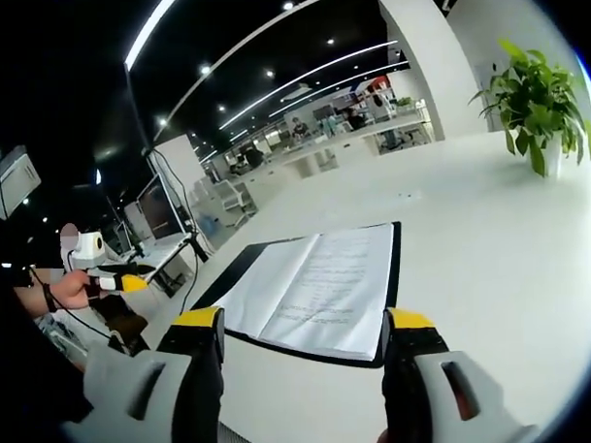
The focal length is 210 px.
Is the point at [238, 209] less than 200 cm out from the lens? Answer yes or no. No.
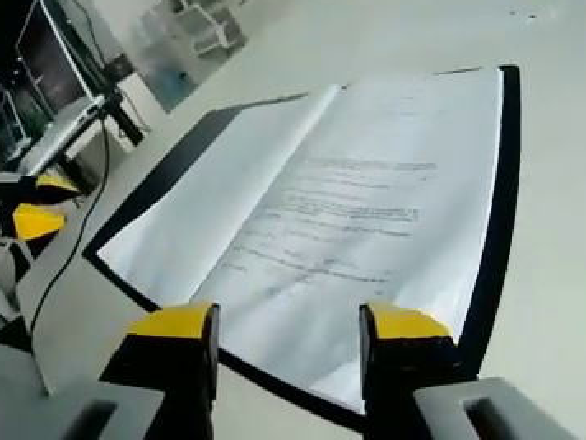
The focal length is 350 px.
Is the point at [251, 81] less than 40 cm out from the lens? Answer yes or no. No.
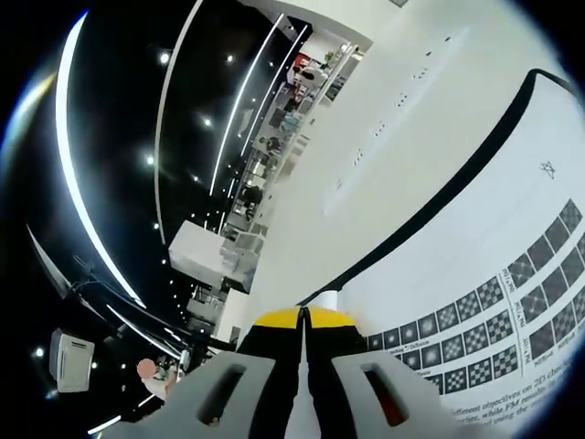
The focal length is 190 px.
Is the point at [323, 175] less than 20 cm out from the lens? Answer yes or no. No.
